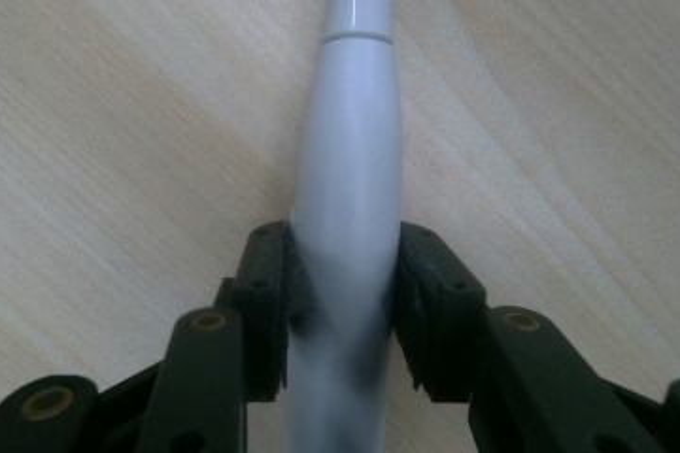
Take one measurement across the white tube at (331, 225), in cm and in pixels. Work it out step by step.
Physical size ≈ 2.3 cm
Edge pixels: (291, 225), (399, 227)
Apparent size = √((399 - 291)² + (227 - 225)²) = 108 px
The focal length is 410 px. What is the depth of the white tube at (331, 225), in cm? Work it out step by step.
Distance from the camera = focal length · physical size / apparent size = 410 · 2.3 / 108 = 8.7 cm
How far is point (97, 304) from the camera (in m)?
0.118
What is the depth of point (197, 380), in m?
0.056
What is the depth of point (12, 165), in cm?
11.3
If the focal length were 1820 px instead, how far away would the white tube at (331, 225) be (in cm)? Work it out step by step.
Distance from the camera = focal length · physical size / apparent size = 1820 · 2.3 / 108 = 38.8 cm
